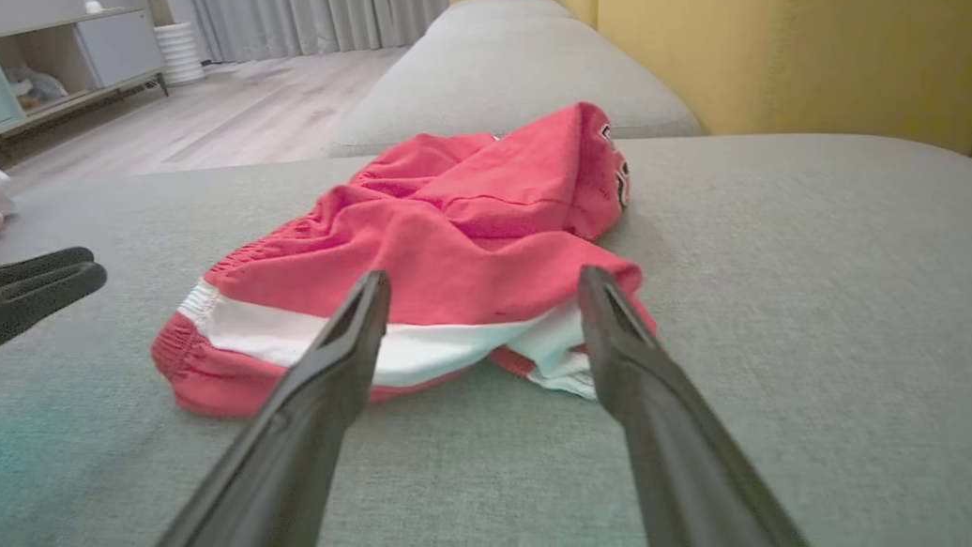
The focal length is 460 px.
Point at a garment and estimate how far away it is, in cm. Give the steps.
Location: (473, 212)
Edge pixels: (210, 269), (603, 249)
Size in pixels = sqrt((603 - 210)^2 + (269 - 249)^2) = 394 px
Physical size ≈ 18.6 cm
Distance = focal length * physical size / size in pixels = 460 * 18.6 / 394 = 21.7 cm
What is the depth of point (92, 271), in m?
0.210
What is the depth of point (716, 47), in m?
0.652
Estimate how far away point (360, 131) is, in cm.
68.2
